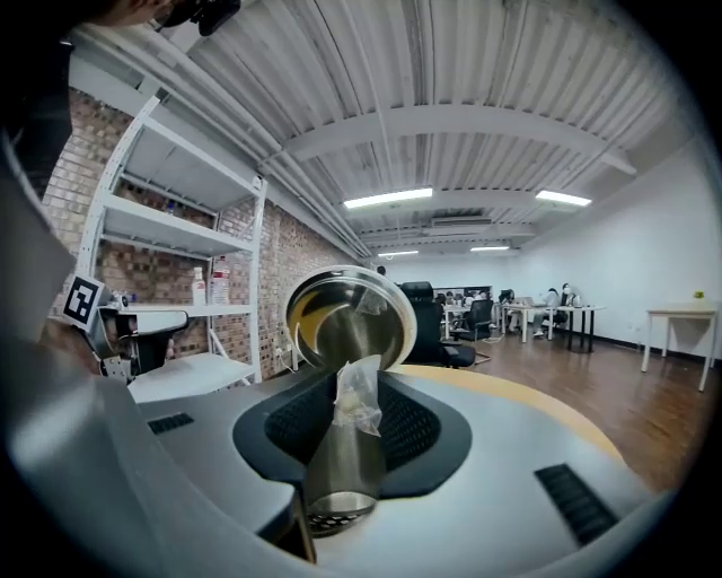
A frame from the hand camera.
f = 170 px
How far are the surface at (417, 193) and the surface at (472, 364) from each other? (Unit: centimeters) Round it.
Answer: 193
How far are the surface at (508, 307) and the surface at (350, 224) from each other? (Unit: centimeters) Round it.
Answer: 405
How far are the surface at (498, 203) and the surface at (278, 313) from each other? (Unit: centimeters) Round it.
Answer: 382
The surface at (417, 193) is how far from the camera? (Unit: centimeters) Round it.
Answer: 181
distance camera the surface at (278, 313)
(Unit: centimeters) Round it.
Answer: 198
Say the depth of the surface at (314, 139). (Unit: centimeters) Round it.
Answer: 138
